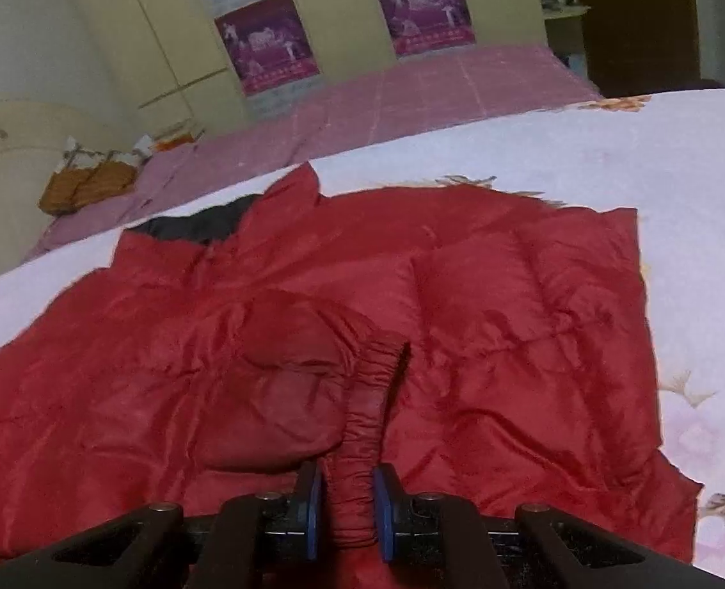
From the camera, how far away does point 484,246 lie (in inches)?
9.02

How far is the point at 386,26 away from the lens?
1.995 metres

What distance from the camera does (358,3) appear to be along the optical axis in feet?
6.322

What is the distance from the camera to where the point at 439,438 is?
6.56 inches

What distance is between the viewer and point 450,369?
0.619 ft

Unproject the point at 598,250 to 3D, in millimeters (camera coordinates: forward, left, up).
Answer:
(212, -113, 24)

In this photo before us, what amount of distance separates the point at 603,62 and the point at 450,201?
2.625 metres

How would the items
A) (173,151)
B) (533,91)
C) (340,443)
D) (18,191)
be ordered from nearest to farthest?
(340,443), (533,91), (18,191), (173,151)

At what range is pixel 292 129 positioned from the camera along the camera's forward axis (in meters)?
1.467

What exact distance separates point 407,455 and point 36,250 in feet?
5.788

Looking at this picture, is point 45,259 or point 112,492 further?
point 45,259

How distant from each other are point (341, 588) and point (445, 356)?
0.341 feet

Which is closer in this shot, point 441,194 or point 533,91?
point 441,194

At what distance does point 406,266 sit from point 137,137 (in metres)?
2.430

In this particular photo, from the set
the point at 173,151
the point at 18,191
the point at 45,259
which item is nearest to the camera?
the point at 45,259

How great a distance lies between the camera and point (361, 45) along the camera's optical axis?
2.061m

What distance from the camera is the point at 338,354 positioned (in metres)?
0.160

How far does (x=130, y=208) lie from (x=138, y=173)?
34.1cm

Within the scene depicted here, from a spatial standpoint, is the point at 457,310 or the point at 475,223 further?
the point at 475,223

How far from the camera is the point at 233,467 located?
143mm

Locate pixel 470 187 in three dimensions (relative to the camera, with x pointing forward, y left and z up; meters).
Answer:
(0.307, -0.071, 0.072)

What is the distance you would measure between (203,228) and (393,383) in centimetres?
25.9

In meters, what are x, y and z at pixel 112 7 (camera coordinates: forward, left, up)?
(1.880, 1.224, 1.510)
